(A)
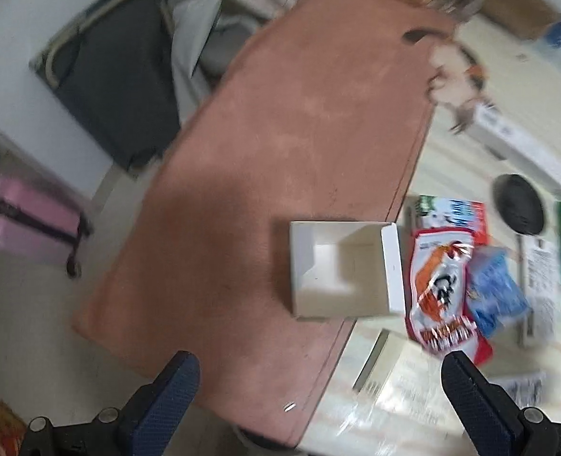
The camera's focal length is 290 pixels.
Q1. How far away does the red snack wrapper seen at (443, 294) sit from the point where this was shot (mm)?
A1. 246

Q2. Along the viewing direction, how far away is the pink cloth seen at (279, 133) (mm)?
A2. 304

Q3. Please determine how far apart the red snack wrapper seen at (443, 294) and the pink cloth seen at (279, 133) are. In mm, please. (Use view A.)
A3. 234

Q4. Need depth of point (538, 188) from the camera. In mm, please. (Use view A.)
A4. 281

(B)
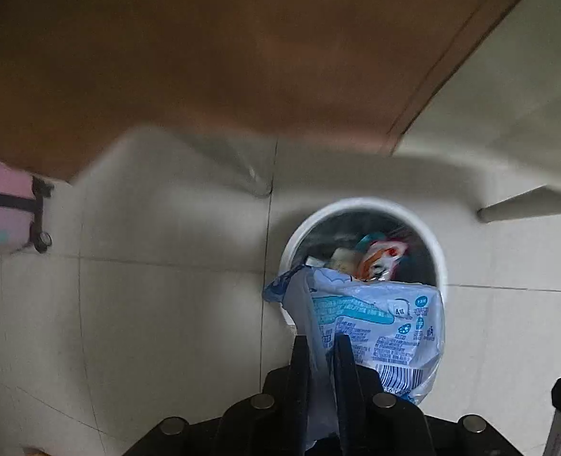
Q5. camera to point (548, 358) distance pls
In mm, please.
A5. 552

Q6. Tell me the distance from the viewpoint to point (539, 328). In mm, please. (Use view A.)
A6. 225

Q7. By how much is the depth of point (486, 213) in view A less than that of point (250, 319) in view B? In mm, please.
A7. 404

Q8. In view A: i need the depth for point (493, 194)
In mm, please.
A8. 278

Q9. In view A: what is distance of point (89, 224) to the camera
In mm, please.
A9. 1012

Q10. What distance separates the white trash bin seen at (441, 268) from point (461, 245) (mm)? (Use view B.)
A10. 335

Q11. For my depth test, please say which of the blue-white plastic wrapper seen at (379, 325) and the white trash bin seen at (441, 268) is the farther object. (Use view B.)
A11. white trash bin

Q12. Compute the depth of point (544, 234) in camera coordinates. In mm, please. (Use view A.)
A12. 261

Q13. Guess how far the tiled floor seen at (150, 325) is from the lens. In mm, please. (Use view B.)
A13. 701

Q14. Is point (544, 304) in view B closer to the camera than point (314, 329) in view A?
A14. Nope

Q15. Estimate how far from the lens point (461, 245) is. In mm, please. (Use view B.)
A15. 625

